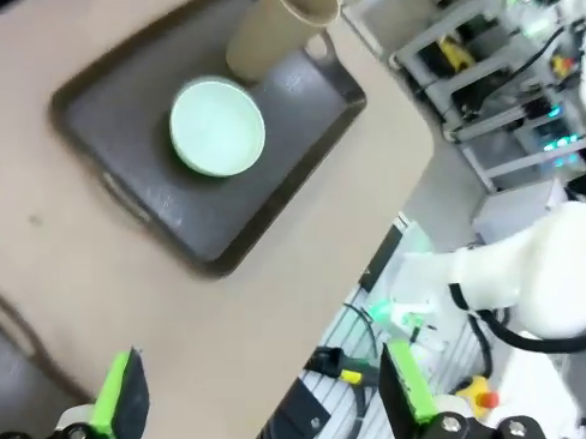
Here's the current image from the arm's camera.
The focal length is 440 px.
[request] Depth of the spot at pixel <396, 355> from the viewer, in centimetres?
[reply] 12.6 cm.
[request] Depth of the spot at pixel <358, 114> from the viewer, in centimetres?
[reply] 64.1 cm.
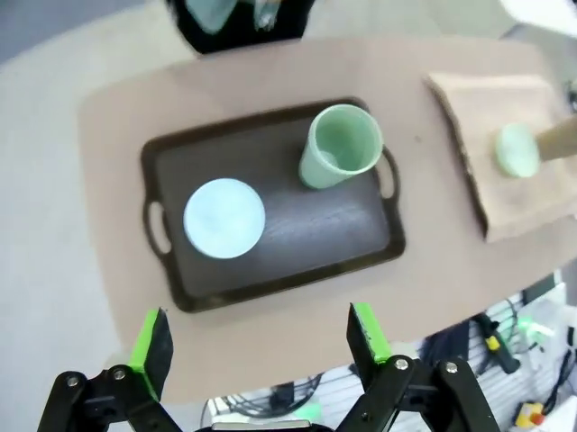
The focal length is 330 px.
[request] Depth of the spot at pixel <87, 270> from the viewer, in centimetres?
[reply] 127.2 cm.
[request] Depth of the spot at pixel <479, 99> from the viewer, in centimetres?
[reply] 56.7 cm.
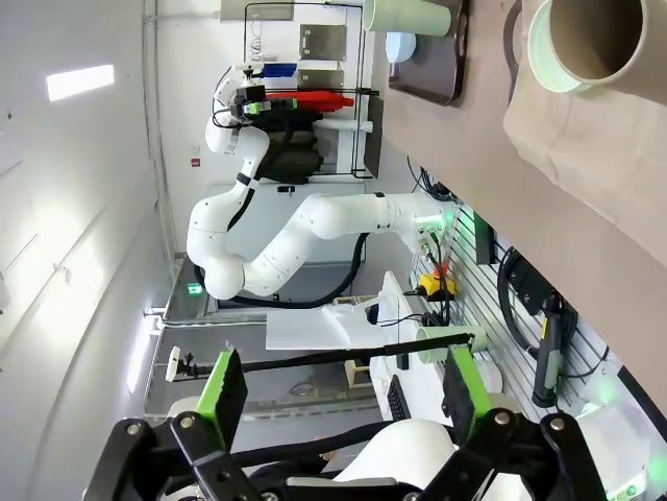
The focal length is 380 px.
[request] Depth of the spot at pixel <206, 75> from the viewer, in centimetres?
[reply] 380.4 cm.
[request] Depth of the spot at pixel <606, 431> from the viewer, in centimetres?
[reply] 38.6 cm.
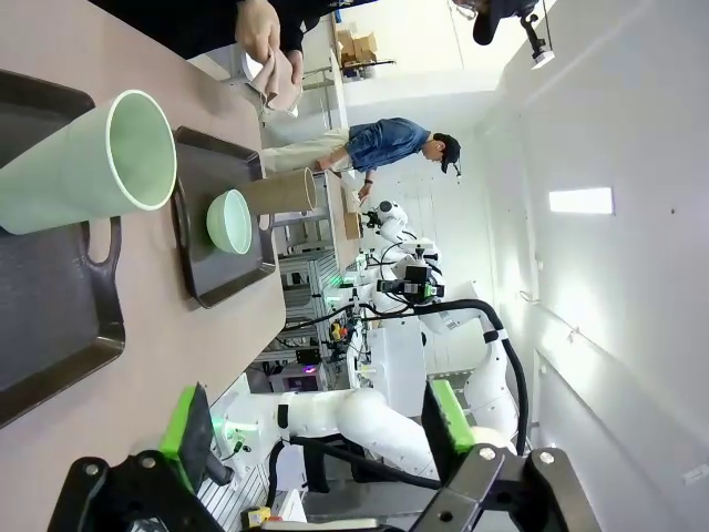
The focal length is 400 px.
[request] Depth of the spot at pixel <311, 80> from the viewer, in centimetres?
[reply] 401.9 cm.
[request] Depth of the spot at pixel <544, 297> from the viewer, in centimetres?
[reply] 379.0 cm.
